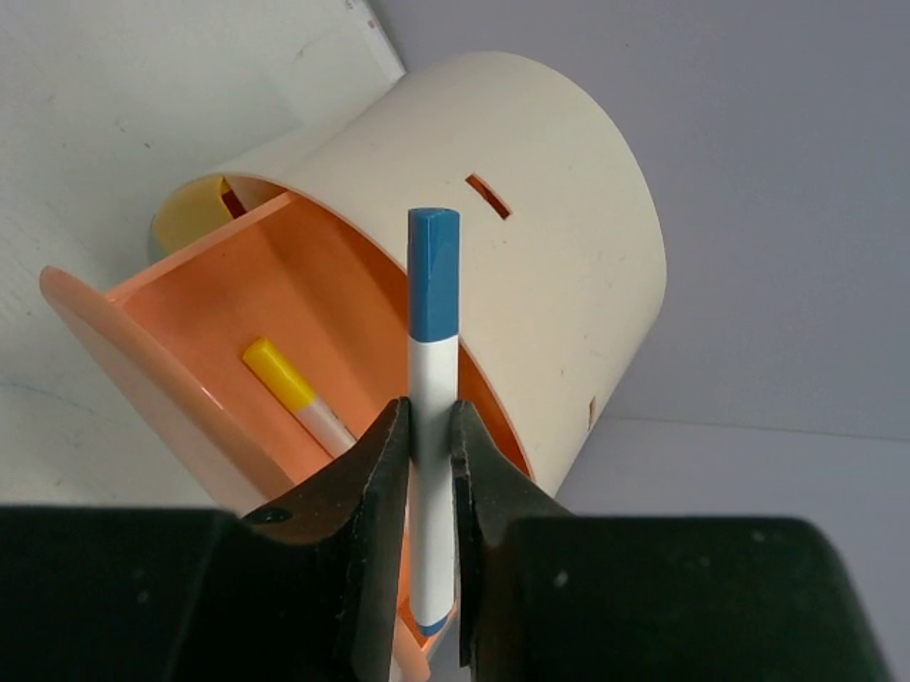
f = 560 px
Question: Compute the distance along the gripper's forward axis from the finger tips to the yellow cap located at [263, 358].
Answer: 5.1 centimetres

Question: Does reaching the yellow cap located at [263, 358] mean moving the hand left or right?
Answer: left

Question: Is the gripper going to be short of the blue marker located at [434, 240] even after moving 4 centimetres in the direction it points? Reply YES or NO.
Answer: NO

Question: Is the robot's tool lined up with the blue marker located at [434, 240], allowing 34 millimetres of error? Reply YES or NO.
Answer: NO

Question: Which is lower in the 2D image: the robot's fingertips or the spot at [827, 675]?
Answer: the spot at [827, 675]

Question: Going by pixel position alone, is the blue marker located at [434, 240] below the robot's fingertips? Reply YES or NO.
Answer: NO

